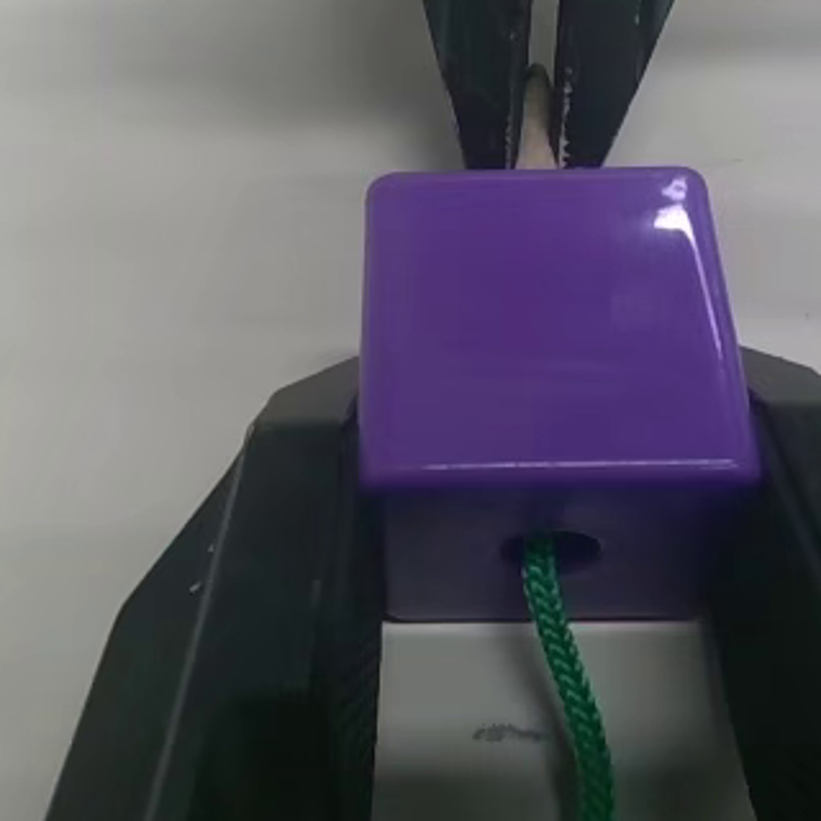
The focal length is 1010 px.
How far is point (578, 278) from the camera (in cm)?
8.3
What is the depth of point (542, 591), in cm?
7.8
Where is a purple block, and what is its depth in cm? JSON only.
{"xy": [552, 368], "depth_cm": 7.7}
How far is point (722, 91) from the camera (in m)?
0.13
